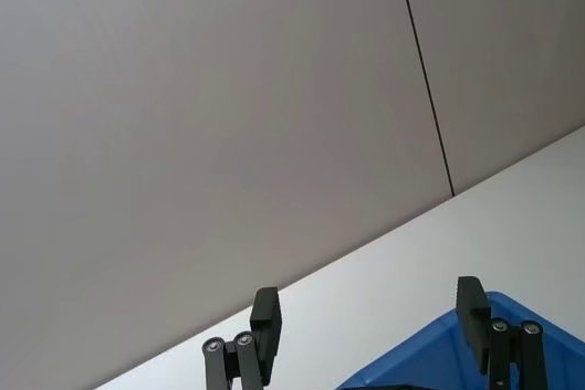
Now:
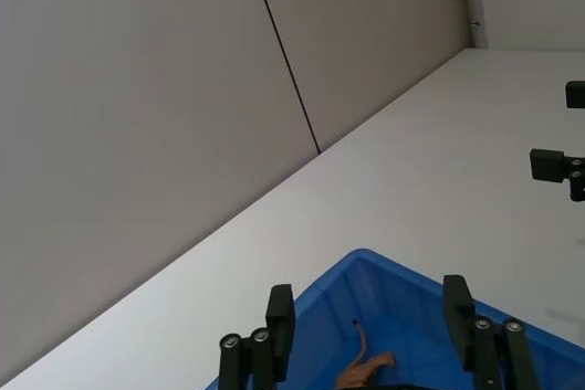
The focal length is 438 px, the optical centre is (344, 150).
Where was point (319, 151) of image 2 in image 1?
[453, 194]
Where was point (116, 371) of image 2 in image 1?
hidden
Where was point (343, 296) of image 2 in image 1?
hidden
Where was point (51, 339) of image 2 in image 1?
[191, 326]
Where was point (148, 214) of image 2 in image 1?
[286, 228]
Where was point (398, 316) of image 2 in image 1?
hidden
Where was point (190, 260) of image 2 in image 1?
[317, 278]
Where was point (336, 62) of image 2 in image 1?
[481, 104]
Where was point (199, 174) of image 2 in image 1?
[336, 197]
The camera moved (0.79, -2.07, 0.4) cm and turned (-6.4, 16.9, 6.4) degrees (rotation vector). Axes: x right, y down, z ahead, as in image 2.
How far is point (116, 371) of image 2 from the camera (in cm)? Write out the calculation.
Same point in image 1: hidden, so can't triangulate
Estimated depth ≈ 41.1 cm
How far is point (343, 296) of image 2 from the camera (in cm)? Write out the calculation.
Same point in image 1: hidden, so can't triangulate
Estimated depth ≈ 35.1 cm
